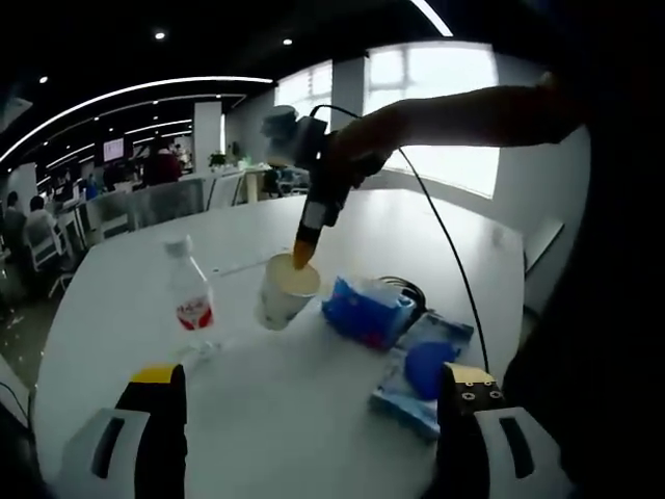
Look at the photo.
- which one closer to camera, the cup located at (x=284, y=292) or the surface at (x=460, y=329)? Answer in a sentence.
- The nearer one is the cup located at (x=284, y=292).
- What depth would a depth sensor at the camera report for the surface at (x=434, y=151) in cm? Tell me briefly.
- Somewhere near 211.4 centimetres.
- Estimate, in the real 3D scene, the distance from the cup located at (x=284, y=292) to the surface at (x=434, y=151). Answer in cm. Answer in a sentence.
- My estimate is 268.4 centimetres.
- what depth is the surface at (x=417, y=384) at
Answer in cm. Answer in a sentence.
- The surface at (x=417, y=384) sits about 24.3 centimetres away.
- Give me the depth of the surface at (x=330, y=76). Answer in cm. Answer in a sentence.
- I'd say 267.1 centimetres.
